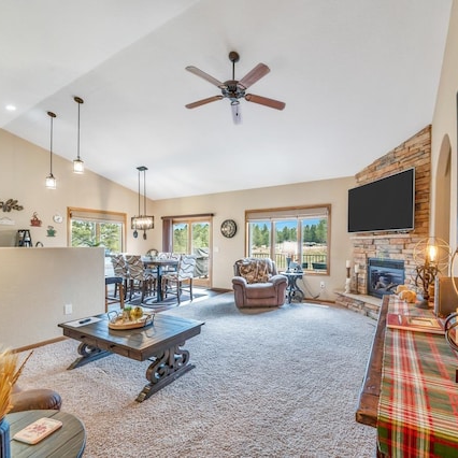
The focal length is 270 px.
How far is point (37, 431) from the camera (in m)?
1.02
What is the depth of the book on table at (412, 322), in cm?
133.5
